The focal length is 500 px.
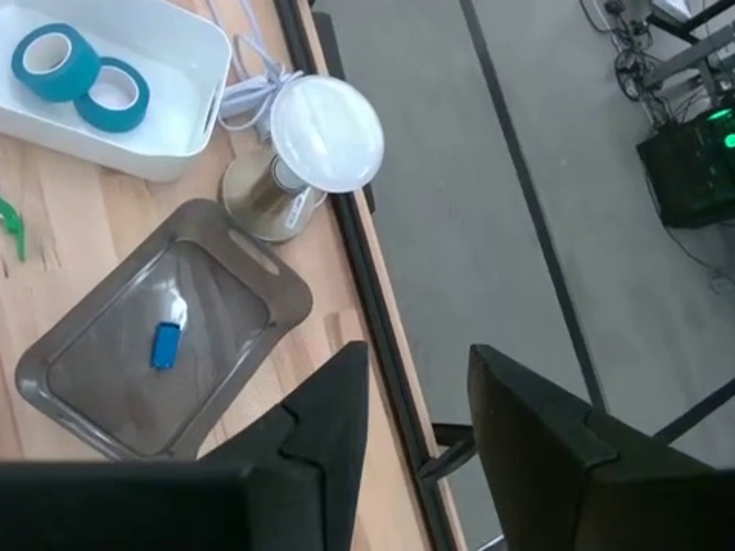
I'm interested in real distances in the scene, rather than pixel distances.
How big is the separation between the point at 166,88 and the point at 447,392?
140.1 centimetres

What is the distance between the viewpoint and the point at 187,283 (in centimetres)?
46.5

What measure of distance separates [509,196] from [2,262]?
75.26 inches

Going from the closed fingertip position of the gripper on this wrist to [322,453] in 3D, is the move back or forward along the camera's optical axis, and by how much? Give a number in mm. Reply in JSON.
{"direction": "back", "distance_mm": 48}

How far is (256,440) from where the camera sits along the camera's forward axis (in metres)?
0.064

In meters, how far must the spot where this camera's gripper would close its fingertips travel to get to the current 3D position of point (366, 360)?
0.017

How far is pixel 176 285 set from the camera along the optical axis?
46.0cm

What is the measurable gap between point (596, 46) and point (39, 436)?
311.4 centimetres

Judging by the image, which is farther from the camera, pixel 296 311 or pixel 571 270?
pixel 571 270

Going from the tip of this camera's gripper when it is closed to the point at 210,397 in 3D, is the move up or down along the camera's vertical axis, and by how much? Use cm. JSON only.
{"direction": "down", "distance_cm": 9.2}

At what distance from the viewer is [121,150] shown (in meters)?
0.413

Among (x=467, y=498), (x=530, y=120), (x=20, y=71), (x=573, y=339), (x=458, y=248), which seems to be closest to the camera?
(x=20, y=71)

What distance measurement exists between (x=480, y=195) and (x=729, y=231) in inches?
75.90

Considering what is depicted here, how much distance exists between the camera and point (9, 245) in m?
0.405

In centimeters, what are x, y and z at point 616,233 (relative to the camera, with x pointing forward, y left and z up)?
(238.8, -120.7, 20.4)

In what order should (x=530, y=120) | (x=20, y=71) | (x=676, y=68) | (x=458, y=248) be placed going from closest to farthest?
1. (x=20, y=71)
2. (x=458, y=248)
3. (x=530, y=120)
4. (x=676, y=68)

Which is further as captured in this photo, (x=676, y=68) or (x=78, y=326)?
(x=676, y=68)

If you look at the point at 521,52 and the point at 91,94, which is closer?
the point at 91,94

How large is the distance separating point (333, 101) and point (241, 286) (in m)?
0.203

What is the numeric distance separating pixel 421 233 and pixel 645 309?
4.293 feet

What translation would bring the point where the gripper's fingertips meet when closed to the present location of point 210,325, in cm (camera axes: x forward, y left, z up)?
(35.8, 15.9, -2.8)

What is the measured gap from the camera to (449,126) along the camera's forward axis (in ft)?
6.532

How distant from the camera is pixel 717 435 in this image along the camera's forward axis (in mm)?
2395

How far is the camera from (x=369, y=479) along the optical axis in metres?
0.511

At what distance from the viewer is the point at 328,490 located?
0.063 m

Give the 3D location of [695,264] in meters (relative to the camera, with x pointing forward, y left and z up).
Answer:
(2.686, -1.803, 0.062)

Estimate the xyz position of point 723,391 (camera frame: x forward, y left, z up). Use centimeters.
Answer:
(251.2, -183.5, -59.7)
